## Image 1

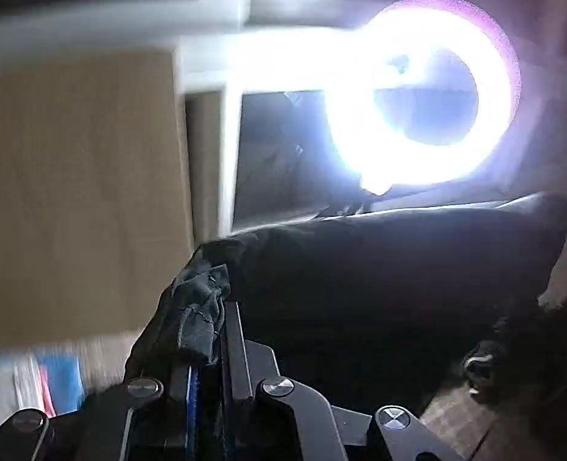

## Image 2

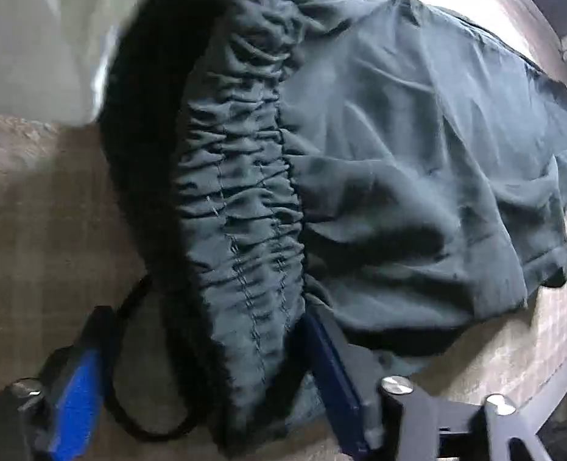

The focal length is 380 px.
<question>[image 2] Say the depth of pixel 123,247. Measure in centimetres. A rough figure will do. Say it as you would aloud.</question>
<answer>Eleven centimetres</answer>
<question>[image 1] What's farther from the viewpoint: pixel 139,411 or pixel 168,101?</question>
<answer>Pixel 168,101</answer>
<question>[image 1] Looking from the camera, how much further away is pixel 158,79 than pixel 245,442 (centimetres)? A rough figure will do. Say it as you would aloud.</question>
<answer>Twenty-three centimetres</answer>
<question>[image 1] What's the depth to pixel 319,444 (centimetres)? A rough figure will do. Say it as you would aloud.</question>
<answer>Six centimetres</answer>
